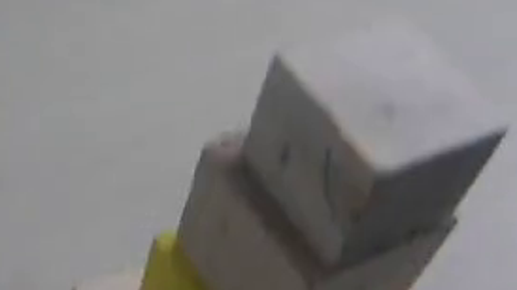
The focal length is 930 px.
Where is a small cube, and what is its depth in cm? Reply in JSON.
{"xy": [368, 138], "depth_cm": 18.9}
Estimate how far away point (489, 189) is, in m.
0.498
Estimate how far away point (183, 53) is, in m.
0.519
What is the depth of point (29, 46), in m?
0.500
